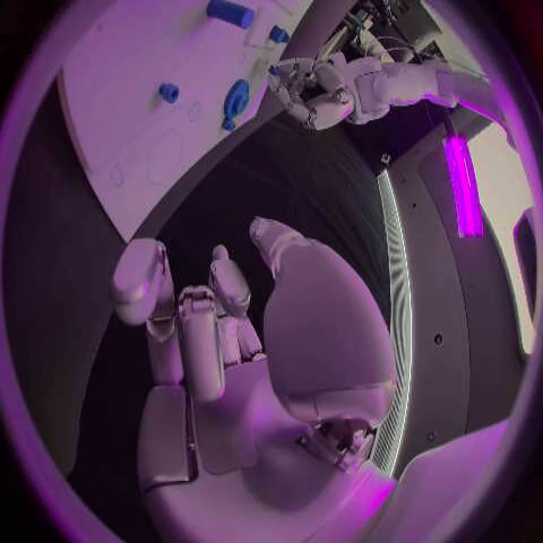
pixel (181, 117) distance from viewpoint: 5 inches
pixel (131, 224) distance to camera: 6 inches
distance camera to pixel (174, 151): 6 inches
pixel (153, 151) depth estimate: 5 inches
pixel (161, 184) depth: 7 inches
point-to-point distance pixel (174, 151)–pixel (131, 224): 4 inches
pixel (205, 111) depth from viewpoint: 6 inches
